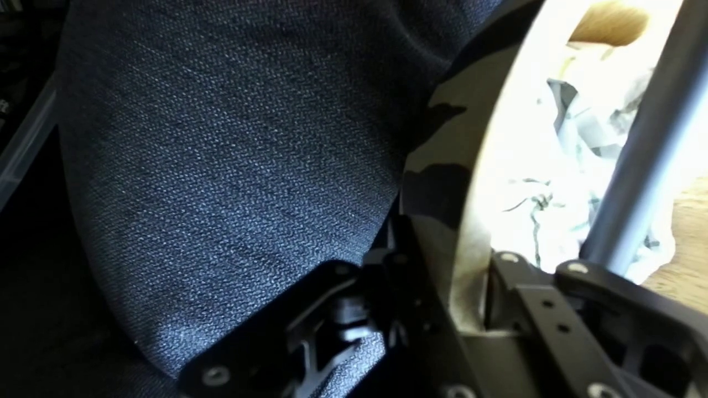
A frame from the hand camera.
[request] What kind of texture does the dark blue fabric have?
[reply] A woven texture
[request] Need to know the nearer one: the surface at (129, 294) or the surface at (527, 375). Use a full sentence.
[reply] Out of the surface at (129, 294) and the surface at (527, 375), closest to the camera is the surface at (527, 375).
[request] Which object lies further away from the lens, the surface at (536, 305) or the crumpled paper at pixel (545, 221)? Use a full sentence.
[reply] When the surface at (536, 305) and the crumpled paper at pixel (545, 221) are compared by camera distance, the farther is the crumpled paper at pixel (545, 221).
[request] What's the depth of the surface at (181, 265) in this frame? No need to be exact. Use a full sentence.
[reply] Relative to the camera, the surface at (181, 265) sits at a depth of 24 centimeters.
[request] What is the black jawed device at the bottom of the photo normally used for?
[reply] Gripping objects
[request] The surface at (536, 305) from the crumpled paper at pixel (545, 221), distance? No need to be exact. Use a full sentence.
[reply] Between the surface at (536, 305) and the crumpled paper at pixel (545, 221), the distance is 15 centimeters.
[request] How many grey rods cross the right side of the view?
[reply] One
